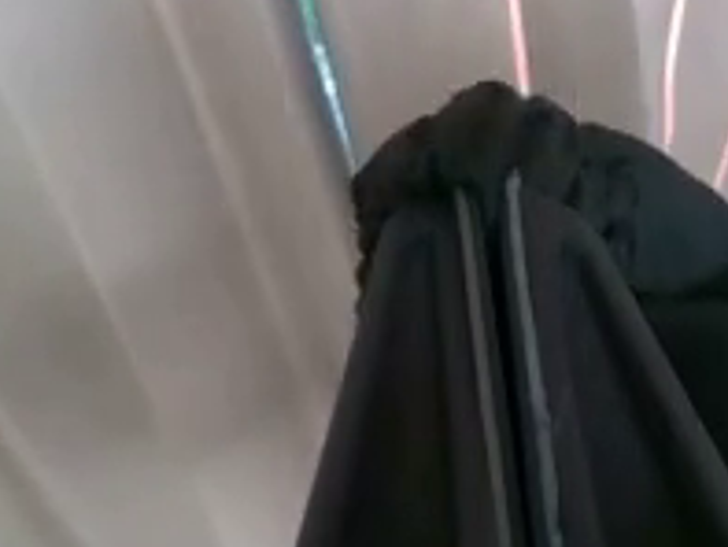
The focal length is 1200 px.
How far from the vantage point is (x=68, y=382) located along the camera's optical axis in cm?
105.0

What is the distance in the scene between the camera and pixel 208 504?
3.535 feet

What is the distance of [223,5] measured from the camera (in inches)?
28.36

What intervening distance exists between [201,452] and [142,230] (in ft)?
0.81

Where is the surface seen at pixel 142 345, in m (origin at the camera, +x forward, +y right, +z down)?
(0.940, -0.170, 0.056)

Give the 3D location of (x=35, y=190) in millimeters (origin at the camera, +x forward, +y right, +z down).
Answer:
(900, -242, -62)

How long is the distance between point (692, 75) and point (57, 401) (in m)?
0.62

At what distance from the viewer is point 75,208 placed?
83.7 centimetres

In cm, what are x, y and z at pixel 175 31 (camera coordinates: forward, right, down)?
(77.9, -12.0, -15.6)

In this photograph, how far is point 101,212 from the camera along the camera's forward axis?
851 mm

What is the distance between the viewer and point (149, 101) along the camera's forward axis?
2.676 ft

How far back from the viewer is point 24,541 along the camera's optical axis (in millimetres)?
1336

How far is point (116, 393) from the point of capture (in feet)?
3.47

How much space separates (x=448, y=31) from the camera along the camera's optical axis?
73.2 cm
